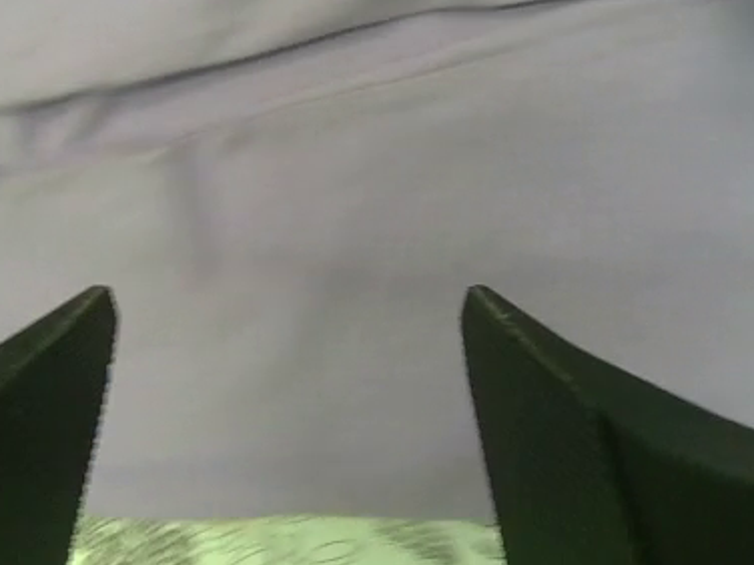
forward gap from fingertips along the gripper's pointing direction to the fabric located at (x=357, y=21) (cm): 9.4
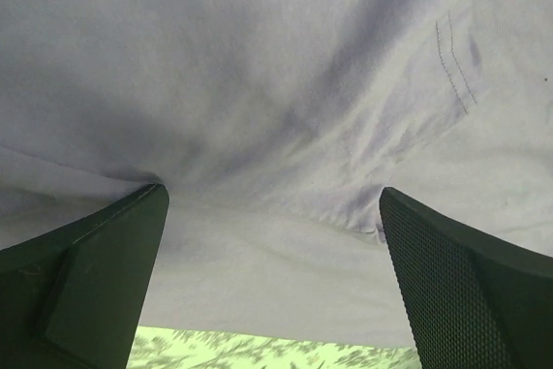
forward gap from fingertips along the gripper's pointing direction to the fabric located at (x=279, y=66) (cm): 3.6
